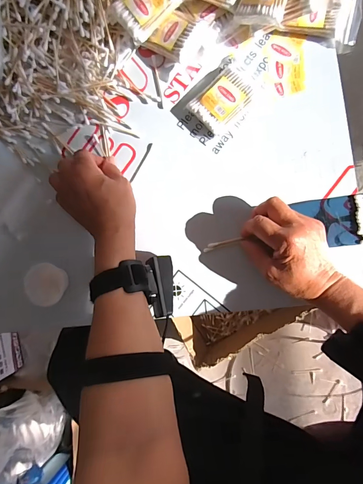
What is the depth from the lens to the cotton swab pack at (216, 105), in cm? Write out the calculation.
Opposite edges: (242, 74), (198, 120)
True size across the view ≈ 8.0 cm
Apparent size = √((242 − 198)² + (120 − 74)²) = 64 px
Focal length ≈ 310 px
Distance from the camera = focal length × true size ÷ apparent size = 310 × 8.0 ÷ 64 = 38.8 cm
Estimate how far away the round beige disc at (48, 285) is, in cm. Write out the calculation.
Opposite edges: (23, 283), (68, 283)
True size across the view ≈ 5.9 cm
Apparent size = 68 − 23 = 45 px
Distance from the camera = focal length × true size ÷ apparent size = 310 × 5.9 ÷ 45 = 40.6 cm
